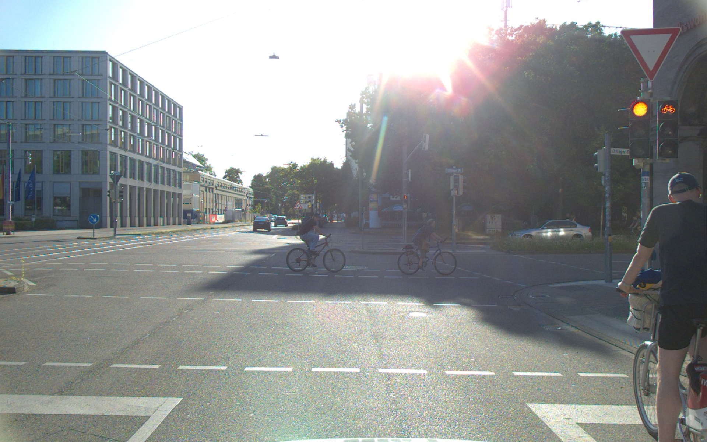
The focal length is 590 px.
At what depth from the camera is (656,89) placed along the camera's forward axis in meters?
14.5

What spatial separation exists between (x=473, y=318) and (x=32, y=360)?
6.33 metres

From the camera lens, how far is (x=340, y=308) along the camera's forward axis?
10391mm

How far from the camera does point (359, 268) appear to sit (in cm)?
1859

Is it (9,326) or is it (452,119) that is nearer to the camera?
(9,326)

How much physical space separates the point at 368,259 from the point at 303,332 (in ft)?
45.1

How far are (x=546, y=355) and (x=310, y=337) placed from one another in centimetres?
299

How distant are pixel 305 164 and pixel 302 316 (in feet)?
227

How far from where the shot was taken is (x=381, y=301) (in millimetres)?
11538

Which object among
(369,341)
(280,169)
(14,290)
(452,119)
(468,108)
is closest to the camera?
(369,341)

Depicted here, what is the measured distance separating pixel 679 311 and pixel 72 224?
85280 millimetres

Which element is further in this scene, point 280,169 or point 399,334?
point 280,169

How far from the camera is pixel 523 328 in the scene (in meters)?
8.94

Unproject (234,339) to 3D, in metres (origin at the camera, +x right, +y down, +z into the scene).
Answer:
(-1.59, 1.49, 7.61)

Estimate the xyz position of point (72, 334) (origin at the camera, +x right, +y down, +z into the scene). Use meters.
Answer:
(-3.72, 1.45, 7.72)

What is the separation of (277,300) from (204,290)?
2.00m

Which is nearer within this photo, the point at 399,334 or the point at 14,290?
the point at 399,334

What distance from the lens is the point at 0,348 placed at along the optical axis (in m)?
6.93

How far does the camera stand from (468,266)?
19.4 m

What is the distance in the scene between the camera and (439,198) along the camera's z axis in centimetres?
5226

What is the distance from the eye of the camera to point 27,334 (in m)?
7.74

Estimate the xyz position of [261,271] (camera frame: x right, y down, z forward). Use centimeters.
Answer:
(-280, 147, 1702)

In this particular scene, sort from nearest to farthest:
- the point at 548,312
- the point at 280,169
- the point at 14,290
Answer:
the point at 548,312 → the point at 14,290 → the point at 280,169
